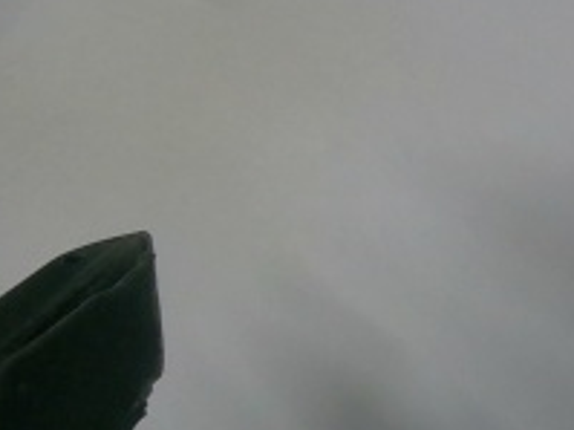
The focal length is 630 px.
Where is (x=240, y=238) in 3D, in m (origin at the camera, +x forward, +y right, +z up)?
(0.177, -0.012, -0.006)

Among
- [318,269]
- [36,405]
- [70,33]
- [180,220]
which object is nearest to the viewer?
[36,405]

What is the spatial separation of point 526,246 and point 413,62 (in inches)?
3.03

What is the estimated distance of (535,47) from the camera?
0.569 feet

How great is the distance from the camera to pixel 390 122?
0.179m

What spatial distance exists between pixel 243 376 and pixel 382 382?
3.4 cm

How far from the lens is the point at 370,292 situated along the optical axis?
0.149 meters

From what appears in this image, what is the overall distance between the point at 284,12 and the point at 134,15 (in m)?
0.073

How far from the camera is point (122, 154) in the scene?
0.724 feet

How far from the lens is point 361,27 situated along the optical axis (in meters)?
0.210

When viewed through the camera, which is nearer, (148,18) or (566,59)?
(566,59)

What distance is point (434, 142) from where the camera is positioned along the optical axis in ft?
0.552

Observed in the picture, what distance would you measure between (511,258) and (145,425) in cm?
9.4

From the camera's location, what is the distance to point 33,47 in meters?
0.290

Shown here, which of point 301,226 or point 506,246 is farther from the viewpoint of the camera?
point 301,226

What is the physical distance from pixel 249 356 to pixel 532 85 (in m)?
0.105

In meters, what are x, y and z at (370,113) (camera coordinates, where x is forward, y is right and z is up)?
(0.185, 0.025, 0.030)

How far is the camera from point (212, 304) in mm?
168

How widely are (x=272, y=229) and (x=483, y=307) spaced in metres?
0.064

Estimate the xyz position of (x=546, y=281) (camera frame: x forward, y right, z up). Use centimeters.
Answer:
(13.2, 5.8, -1.5)

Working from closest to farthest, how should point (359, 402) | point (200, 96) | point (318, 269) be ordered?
point (359, 402)
point (318, 269)
point (200, 96)

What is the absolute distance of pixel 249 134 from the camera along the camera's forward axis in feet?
0.659

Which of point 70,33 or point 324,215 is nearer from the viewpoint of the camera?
point 324,215
